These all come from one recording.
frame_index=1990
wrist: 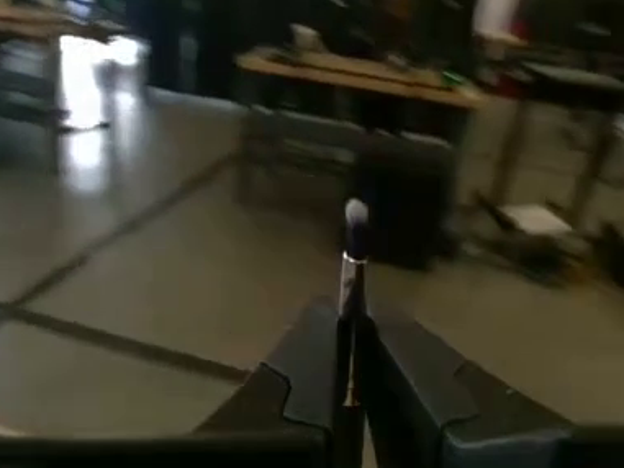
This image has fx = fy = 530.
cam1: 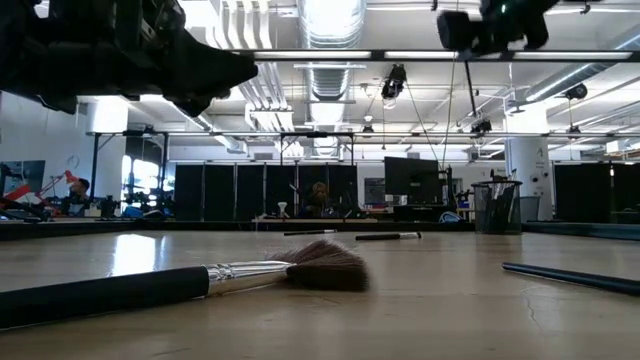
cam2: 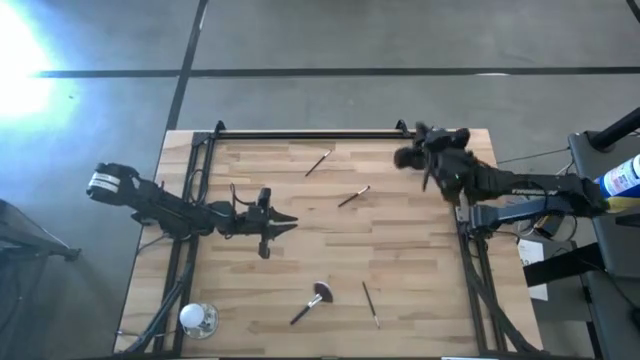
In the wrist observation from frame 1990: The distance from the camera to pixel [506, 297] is 2.54m.
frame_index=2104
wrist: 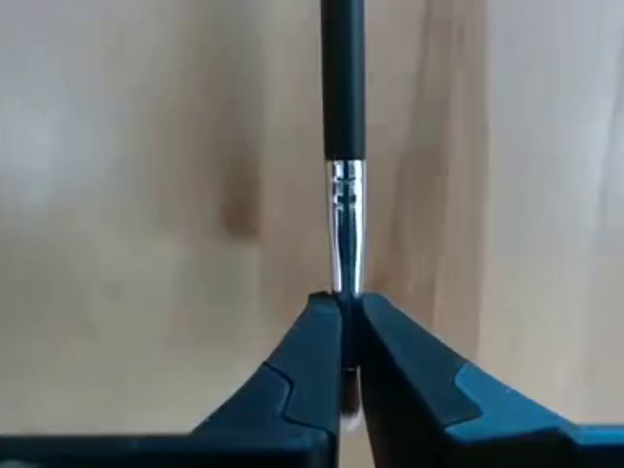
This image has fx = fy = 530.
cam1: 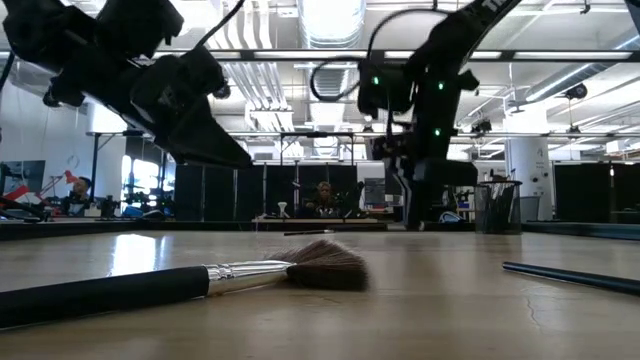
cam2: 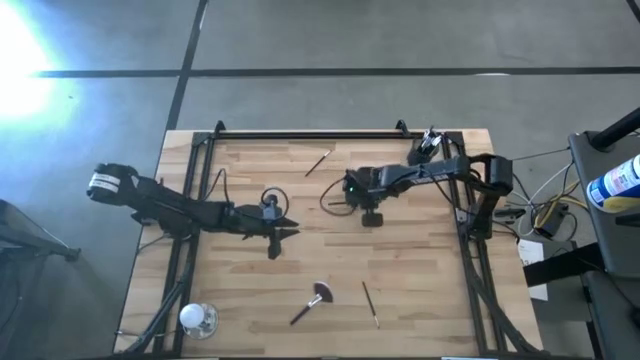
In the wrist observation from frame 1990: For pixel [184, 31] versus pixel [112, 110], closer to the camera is pixel [112, 110].
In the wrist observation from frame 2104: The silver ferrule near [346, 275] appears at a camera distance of 0.10m.
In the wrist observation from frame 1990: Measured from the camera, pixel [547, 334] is 2.29m away.
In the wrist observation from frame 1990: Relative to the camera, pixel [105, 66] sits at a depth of 3.50m.
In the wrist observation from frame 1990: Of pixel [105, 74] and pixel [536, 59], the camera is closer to pixel [536, 59].
